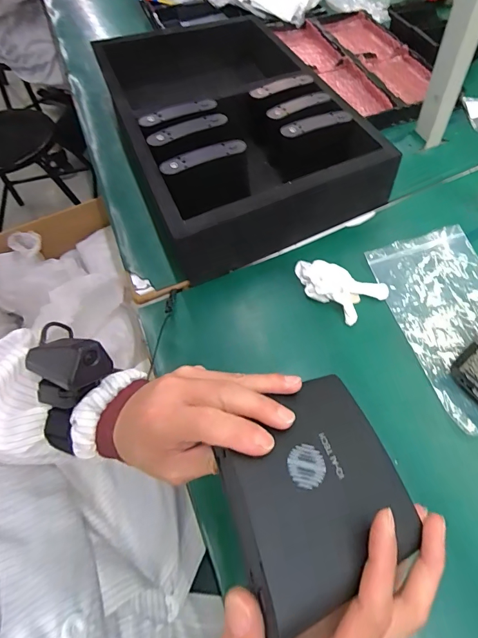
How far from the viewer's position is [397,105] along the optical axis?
668 mm

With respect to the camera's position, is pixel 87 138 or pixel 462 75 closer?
pixel 462 75

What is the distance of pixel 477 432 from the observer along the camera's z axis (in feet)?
1.42

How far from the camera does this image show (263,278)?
0.56 metres

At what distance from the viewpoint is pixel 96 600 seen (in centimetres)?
37.3

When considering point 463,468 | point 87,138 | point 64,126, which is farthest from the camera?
point 64,126

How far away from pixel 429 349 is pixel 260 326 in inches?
9.33

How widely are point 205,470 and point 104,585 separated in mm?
181

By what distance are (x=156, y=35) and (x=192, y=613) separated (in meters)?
0.95

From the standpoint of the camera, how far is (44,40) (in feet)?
4.64

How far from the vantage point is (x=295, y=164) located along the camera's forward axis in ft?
2.05

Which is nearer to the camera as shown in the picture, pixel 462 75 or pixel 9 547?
pixel 9 547

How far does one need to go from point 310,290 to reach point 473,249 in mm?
292

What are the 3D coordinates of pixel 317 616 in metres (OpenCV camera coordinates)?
(0.047, 0.147, 0.227)

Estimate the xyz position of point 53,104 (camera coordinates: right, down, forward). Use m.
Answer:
(-1.047, -1.284, 2.151)

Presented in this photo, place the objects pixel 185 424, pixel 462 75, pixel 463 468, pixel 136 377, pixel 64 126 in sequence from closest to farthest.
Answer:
pixel 185 424
pixel 136 377
pixel 463 468
pixel 462 75
pixel 64 126

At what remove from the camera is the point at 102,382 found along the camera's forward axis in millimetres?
341

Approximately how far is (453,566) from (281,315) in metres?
0.34

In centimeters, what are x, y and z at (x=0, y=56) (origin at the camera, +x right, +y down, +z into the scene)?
(-98.9, -114.0, 157.0)

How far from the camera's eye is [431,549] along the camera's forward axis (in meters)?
0.24

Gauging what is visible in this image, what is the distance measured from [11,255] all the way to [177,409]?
1.12 metres

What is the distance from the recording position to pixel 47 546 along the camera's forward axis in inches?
14.97

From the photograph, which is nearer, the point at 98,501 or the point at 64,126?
the point at 98,501
